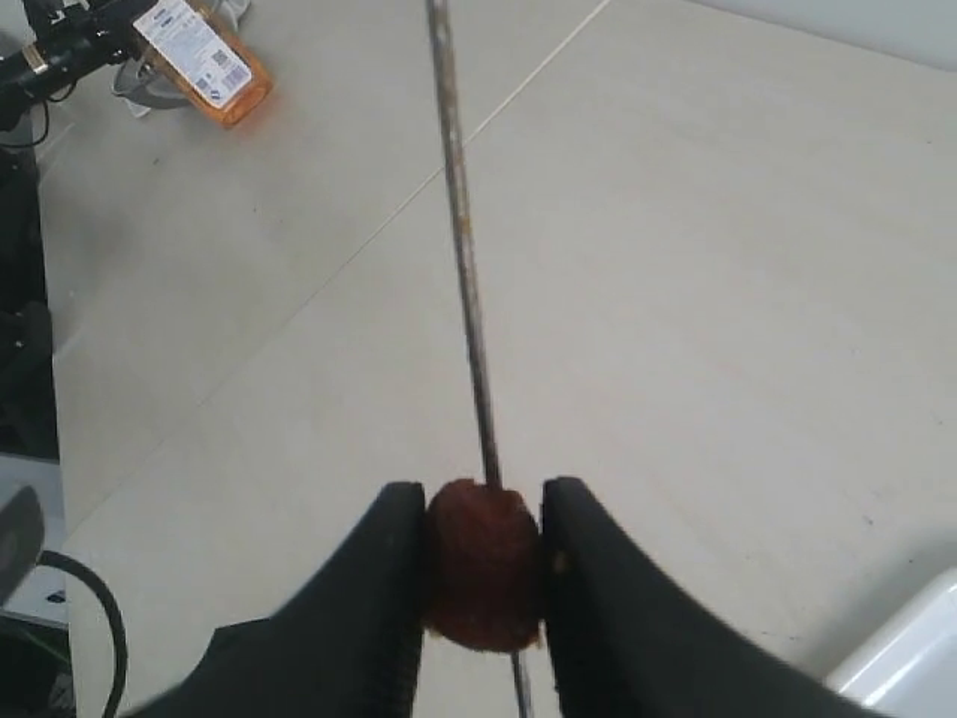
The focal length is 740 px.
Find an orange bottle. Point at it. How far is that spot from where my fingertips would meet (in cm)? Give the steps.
Where the fingertips would meet: pixel (484, 537), depth ≈ 12.0 cm
Orange bottle: pixel (204, 59), depth ≈ 89.9 cm
Forward = object depth - fingertip depth = 89.9 - 12.0 = 77.9 cm
Right of the fingertips ≈ -32.9 cm
Down from the fingertips ≈ -36.2 cm
Total distance = √(forward² + right² + down²) = √(77.9² + (-32.9)² + (-36.2)²) = 92.0 cm
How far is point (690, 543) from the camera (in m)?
0.365
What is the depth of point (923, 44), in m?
0.433
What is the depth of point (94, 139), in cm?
126.6
